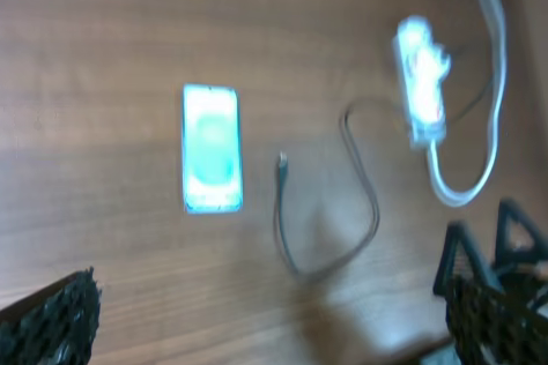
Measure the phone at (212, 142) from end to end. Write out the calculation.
Actual size ≈ 15.6 cm
Opposite edges: (212, 86), (212, 211)
Size in pixels = 211 - 86 = 125 px
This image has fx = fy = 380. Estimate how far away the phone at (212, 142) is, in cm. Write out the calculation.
Depth = focal length * actual size / size in pixels = 380 * 15.6 / 125 = 47.4 cm
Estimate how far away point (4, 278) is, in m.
0.35
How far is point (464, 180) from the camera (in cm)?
66.9
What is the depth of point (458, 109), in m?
0.69
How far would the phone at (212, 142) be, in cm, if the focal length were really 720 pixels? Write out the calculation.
Depth = focal length * actual size / size in pixels = 720 * 15.6 / 125 = 89.9 cm
